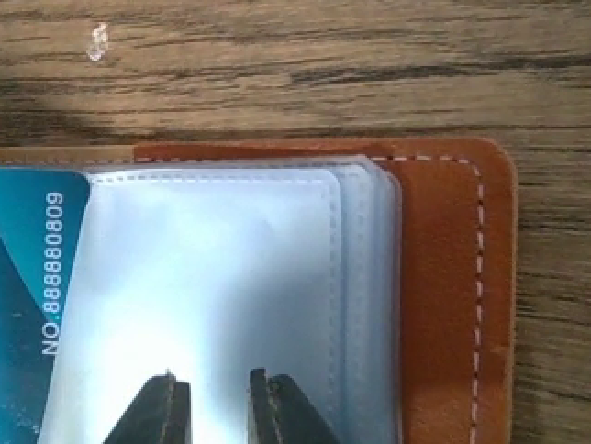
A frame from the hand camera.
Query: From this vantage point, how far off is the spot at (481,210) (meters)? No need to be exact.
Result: 0.09 m
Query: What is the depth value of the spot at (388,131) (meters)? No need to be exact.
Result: 0.10 m
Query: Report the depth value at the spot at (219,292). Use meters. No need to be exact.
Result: 0.10 m
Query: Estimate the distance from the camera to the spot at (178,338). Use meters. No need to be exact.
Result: 0.11 m
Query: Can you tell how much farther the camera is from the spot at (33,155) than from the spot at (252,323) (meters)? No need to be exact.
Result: 0.03 m
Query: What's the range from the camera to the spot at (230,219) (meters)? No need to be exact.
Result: 0.10 m
